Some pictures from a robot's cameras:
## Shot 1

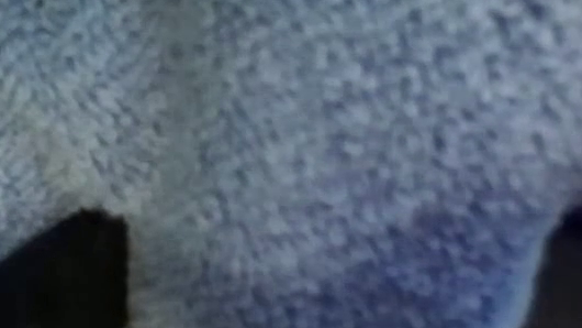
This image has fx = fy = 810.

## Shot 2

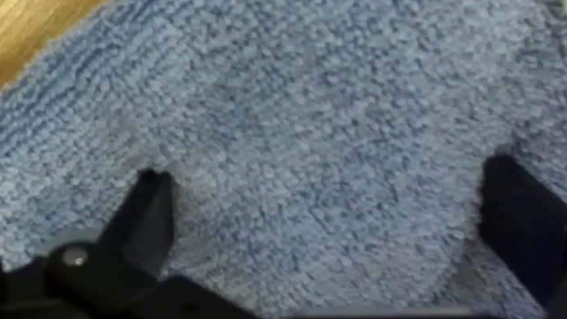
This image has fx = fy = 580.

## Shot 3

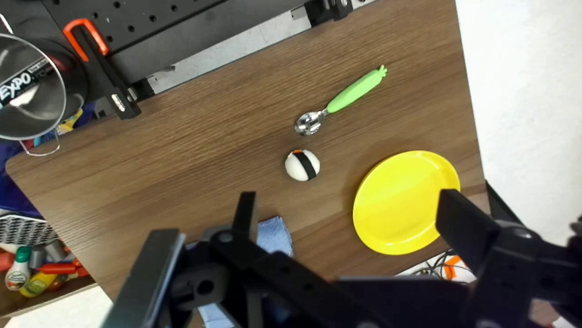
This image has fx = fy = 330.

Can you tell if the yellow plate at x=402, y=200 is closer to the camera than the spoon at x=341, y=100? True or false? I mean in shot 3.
False.
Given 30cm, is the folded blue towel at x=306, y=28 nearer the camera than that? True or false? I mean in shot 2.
True.
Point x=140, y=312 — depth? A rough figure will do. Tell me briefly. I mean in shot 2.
About 9cm.
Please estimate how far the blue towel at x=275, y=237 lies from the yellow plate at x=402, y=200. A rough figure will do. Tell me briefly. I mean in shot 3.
Looks like 22cm.
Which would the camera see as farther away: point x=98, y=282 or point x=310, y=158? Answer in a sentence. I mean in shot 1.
The more distant is point x=310, y=158.
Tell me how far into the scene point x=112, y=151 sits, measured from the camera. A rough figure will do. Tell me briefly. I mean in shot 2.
Depth: 15cm.
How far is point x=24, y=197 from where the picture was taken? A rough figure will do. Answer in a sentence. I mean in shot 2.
I'd estimate 15cm.
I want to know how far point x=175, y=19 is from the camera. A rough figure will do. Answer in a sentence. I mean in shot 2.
The camera is 14cm from point x=175, y=19.
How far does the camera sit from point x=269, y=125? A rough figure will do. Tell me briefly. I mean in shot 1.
Depth: 12cm.
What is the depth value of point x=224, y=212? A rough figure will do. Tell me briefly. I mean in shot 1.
Depth: 12cm.
